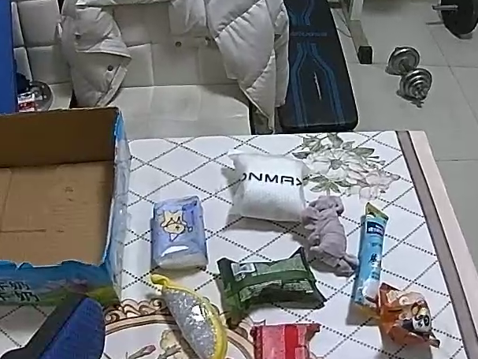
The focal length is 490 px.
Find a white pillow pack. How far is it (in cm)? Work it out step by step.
Position in the image: (272, 182)
Edges: (234, 187), (303, 188)
Span in pixels = √((303 − 234)² + (188 − 187)²) = 69 px
Actual span ≈ 9.3 cm
Depth = focal length × actual span / span in pixels = 490 × 9.3 / 69 = 66.0 cm
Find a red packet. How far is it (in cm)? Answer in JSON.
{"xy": [280, 346], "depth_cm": 52.7}
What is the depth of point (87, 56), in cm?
111.4
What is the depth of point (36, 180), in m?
0.659
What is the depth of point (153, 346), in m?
0.533
